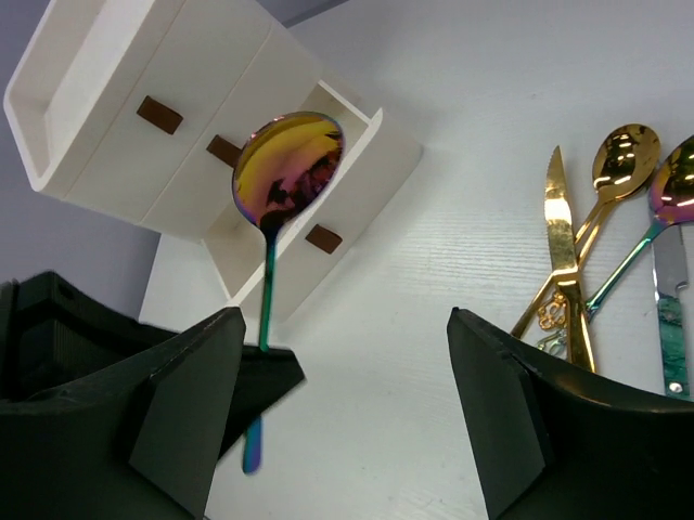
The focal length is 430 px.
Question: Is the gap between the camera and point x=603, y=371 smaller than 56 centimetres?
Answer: Yep.

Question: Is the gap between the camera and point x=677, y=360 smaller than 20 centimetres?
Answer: Nope.

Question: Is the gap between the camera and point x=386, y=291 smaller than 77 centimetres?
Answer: Yep.

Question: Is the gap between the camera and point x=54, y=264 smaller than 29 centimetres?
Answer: Nope.

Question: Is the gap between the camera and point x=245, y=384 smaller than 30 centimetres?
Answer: Yep.

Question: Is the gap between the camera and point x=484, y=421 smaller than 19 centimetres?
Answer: Yep.

